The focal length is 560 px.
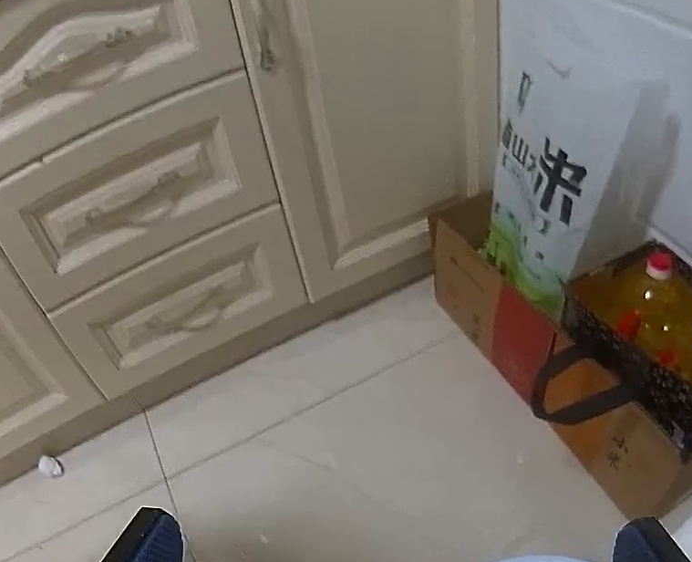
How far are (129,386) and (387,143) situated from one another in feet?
1.545

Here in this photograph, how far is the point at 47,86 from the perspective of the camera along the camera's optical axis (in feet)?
1.599

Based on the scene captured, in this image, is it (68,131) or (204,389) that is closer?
(68,131)

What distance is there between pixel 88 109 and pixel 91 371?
0.355 meters

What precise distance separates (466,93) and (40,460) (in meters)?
0.798

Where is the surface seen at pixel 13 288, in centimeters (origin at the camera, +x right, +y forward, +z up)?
(-39.1, 59.2, -0.1)

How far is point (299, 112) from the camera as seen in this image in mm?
615

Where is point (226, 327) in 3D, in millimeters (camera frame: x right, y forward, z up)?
(-161, 757, -61)

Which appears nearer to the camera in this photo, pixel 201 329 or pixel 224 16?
pixel 224 16

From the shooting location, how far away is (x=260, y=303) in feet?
2.471

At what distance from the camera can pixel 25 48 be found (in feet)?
1.496

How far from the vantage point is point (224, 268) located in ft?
2.300

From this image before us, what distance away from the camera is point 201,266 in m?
0.686

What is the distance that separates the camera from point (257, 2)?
1.706 ft

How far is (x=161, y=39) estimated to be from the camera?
510mm

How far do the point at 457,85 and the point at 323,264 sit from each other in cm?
28.6

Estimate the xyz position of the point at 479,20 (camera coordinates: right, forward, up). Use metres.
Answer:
(0.151, 0.616, 0.311)

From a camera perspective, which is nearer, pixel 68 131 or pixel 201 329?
pixel 68 131

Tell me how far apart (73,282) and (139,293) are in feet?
0.280

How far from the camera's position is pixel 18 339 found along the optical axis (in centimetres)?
63.2

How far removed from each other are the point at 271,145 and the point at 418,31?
0.688 ft
